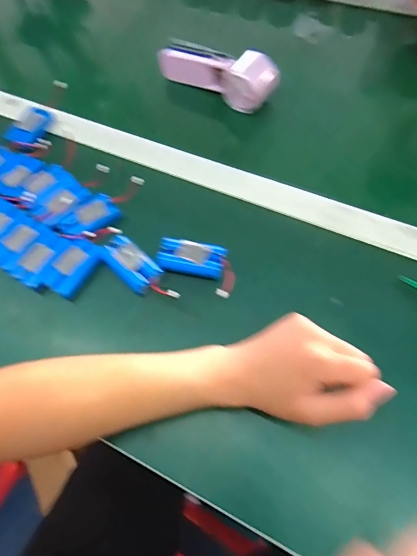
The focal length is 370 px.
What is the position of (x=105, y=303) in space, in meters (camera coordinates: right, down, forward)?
(-0.120, 0.029, 0.425)

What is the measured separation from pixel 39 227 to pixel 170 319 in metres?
0.188

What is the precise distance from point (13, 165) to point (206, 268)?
29.2cm

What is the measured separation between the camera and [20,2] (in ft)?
3.443

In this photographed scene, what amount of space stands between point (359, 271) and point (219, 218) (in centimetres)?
16.7

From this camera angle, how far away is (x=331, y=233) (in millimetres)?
410

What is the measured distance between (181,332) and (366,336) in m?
0.202

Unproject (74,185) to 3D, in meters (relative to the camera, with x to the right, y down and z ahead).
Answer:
(-0.164, -0.113, 0.451)

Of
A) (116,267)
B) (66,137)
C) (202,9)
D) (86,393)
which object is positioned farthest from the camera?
(202,9)

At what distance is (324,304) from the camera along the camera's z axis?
41.2 centimetres

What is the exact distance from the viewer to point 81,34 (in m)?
1.139

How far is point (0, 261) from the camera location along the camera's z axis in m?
0.406

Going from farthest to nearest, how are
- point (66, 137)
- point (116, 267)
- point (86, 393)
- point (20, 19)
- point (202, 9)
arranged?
point (20, 19) > point (202, 9) > point (66, 137) > point (116, 267) > point (86, 393)

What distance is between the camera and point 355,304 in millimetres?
407

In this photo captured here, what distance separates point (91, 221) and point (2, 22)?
1.070 meters

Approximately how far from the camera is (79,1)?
41.51 inches

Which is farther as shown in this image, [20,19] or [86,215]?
[20,19]

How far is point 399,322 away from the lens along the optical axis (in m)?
0.390

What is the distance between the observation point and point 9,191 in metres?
0.442

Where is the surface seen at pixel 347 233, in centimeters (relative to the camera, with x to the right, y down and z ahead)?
(15.5, -4.9, 40.8)

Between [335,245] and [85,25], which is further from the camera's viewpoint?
[85,25]

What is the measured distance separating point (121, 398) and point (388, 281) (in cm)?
30.0

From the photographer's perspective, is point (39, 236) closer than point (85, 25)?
Yes
